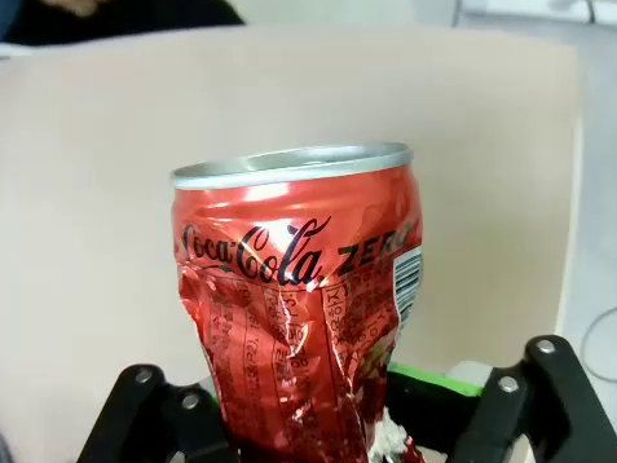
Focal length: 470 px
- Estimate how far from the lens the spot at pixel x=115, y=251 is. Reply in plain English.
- Around 0.296m.
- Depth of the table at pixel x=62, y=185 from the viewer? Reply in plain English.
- Somewhere near 0.297m.
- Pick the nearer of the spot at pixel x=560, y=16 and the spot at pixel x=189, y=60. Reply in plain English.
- The spot at pixel x=189, y=60 is closer to the camera.
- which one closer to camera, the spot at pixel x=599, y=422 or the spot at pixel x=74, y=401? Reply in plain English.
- Should be the spot at pixel x=599, y=422.
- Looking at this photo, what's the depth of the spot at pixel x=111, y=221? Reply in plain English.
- About 0.293m.
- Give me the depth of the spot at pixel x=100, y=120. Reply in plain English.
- I'd estimate 0.285m.
